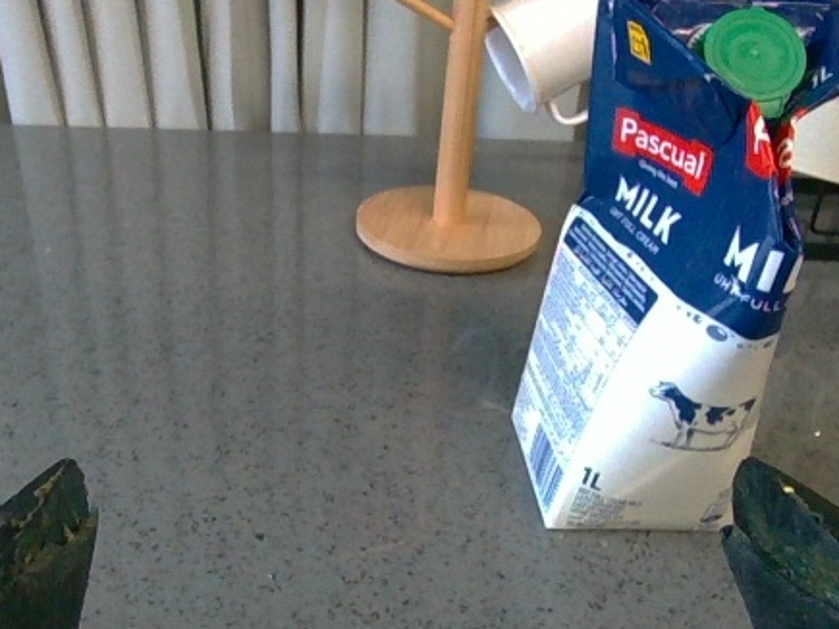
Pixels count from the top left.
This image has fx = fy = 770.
From the camera's angle, does the wooden mug tree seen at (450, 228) head right if it's pushed at the green cap seen at (755, 47)?
yes
If this image were projected onto a thin translucent screen, which side of the green cap seen at (755, 47) would the wooden mug tree seem to be on, right or left, to someone standing behind the screen?
right
